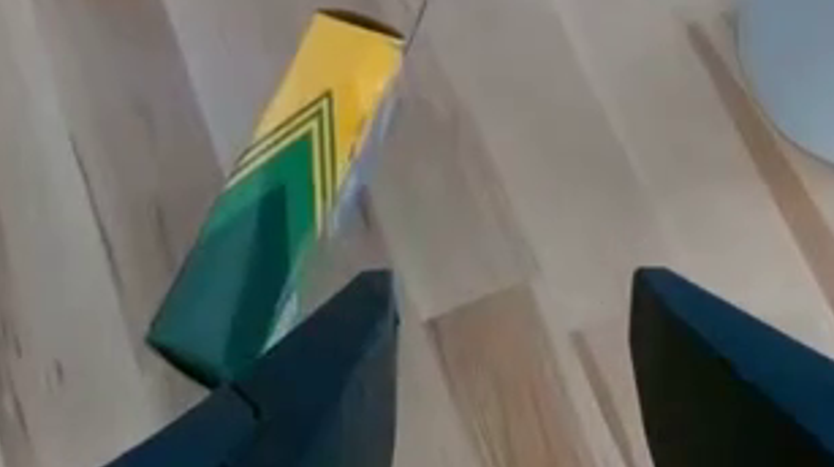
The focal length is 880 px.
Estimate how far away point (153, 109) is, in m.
0.301
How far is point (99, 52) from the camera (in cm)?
30.7
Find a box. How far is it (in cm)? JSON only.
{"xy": [278, 194], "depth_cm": 21.9}
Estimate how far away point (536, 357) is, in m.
0.287
